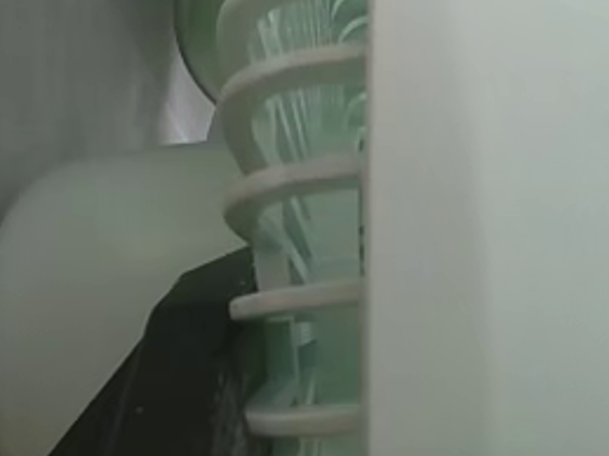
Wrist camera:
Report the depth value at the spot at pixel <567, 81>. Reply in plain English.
The spot at pixel <567, 81> has a depth from the camera of 0.058 meters.
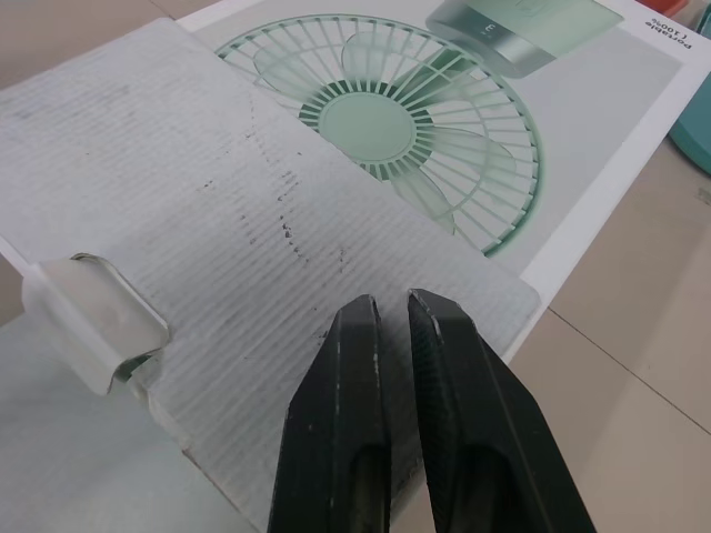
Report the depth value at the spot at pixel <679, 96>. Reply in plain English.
The spot at pixel <679, 96> has a depth from the camera of 0.161 meters.
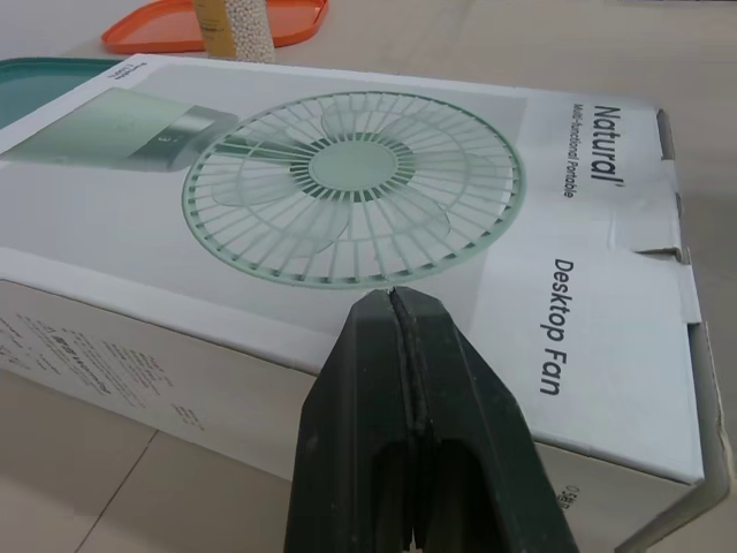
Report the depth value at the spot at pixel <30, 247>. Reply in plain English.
The spot at pixel <30, 247> has a depth from the camera of 0.129 meters.
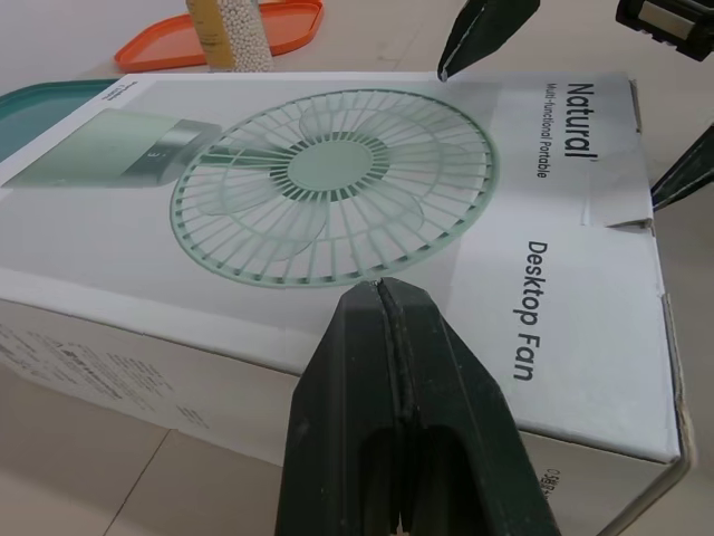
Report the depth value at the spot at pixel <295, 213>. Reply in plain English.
The spot at pixel <295, 213> has a depth from the camera of 0.136 meters.
